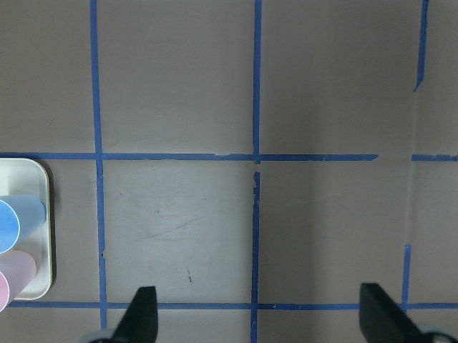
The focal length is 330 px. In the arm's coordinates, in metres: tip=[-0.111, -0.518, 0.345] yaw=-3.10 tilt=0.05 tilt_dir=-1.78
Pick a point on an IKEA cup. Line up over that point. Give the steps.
IKEA cup: pixel (23, 212)
Where the gripper would land: (238, 195)
Gap right in the image ≈ -0.292 m
Gap up in the image ≈ -0.007 m
Image right, in the arm's axes = (cos(yaw), sin(yaw)) = (cos(-3.10), sin(-3.10)) = (-0.999, -0.042)
Image up, in the arm's axes = (-sin(yaw), cos(yaw)) = (0.042, -0.999)
Move = gap right * image right + gap up * image up = -0.292 * (-0.999, -0.042) + (-0.007) * (0.042, -0.999) = (0.291, 0.019) m
New position = tip + move = (-0.111, -0.518) + (0.291, 0.019) = (0.180, -0.499) m
Distance to move = sqrt(0.291^2 + 0.019^2) = 0.292 m
Lined up to begin with (within 0.02 m)? 0.292 >= 0.02, so no
